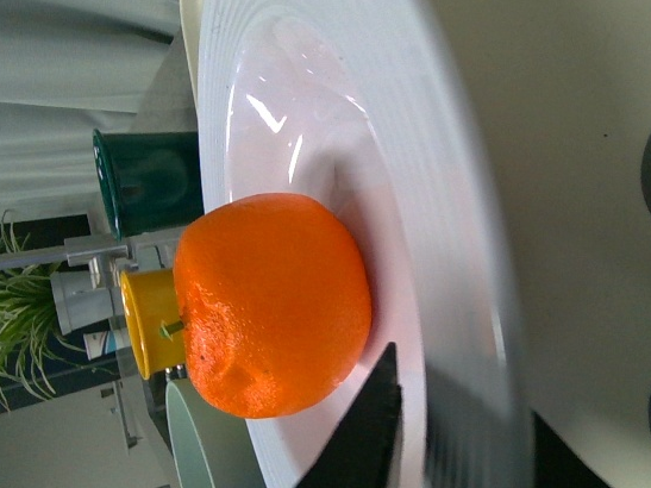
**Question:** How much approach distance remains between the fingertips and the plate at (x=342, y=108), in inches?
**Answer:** 2.9 in

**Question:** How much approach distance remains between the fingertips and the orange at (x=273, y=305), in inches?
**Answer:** 1.2 in

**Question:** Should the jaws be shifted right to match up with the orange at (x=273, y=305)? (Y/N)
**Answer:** N

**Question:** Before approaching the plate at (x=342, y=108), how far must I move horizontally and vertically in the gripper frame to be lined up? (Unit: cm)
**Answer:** 1.9 cm left, 3.3 cm up

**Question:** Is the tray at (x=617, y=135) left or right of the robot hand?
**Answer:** right

